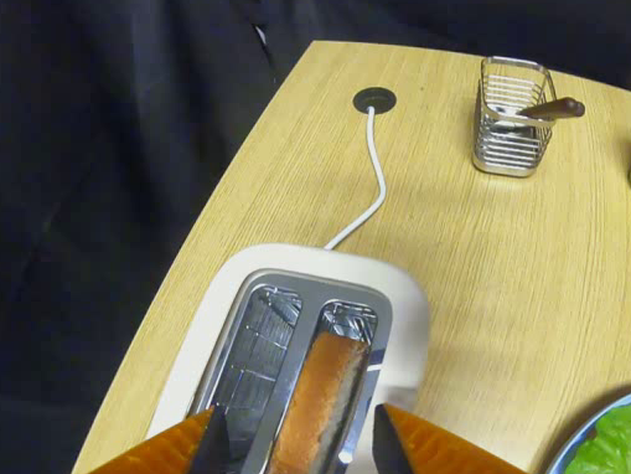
Which is farther from the spot the photo was taken from, the surface at (252, 236) or the dark round grommet located at (373, 98)? Answer in JSON.
Answer: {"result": "dark round grommet located at (373, 98)"}
Which is farther from the spot the photo was taken from, the white toaster located at (301, 405) or the pale wooden table located at (549, 281)? Answer in JSON.
Answer: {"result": "pale wooden table"}
Which is farther from the spot the photo was taken from, the surface at (257, 413) or the surface at (382, 173)? Answer in JSON.
Answer: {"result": "surface at (382, 173)"}
Which is farther from the spot the photo was taken from, the surface at (322, 60) or the surface at (277, 32)? Answer in JSON.
Answer: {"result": "surface at (277, 32)"}
Estimate depth: the surface at (553, 49). [mm] Roughly is fine. Answer in JSON.
Answer: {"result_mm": 527}
